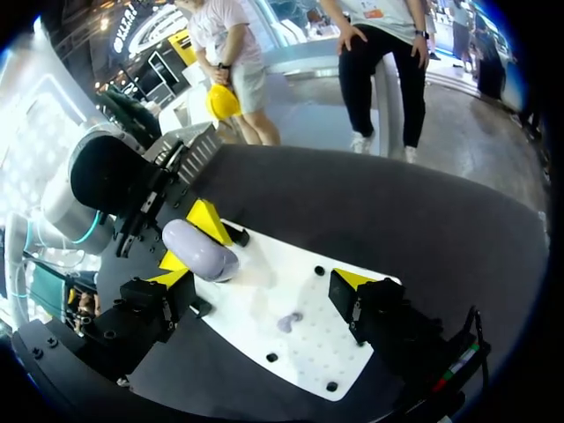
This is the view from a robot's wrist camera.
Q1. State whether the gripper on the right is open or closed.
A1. Unclear from this view

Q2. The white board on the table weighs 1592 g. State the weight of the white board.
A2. 1592 g

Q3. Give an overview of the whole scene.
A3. A wide-angle view looks across a dark table holding a white board with black round spots on it, with black and yellow robot grippers on either side and a smooth pale purple object near the left one. Beyond the table, two people in light shirts are in view, one of them holding something yellow. The background looks like a brightly lit exhibition hall.

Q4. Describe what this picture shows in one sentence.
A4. Black robot grippers with yellow tips work over a white board on a dark table, with a pale purple rounded object at the left one and people standing beyond the table.

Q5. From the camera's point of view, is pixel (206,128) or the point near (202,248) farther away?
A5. pixel (206,128)

